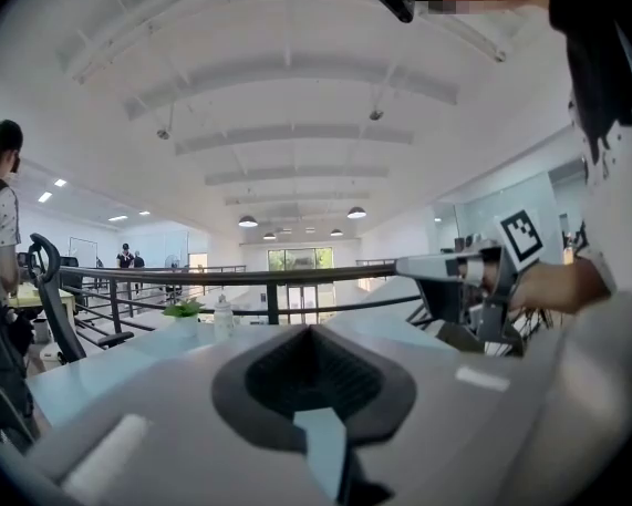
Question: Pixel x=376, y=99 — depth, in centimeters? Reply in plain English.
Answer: The range from the camera to pixel x=376, y=99 is 224.7 centimeters.

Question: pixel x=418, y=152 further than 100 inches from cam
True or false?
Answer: True

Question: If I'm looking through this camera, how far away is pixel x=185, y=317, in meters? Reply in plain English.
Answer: Pixel x=185, y=317 lies at roughly 0.569 meters from the camera.

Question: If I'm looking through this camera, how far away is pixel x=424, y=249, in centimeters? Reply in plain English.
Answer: Pixel x=424, y=249 lies at roughly 401.7 centimeters from the camera.

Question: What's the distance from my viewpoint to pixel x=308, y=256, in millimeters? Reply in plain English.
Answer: From where the picture was taken, pixel x=308, y=256 is about 7488 millimeters away.

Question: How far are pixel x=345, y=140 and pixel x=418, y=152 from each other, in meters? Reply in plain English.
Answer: The distance separating pixel x=345, y=140 and pixel x=418, y=152 is roughly 1.904 meters.

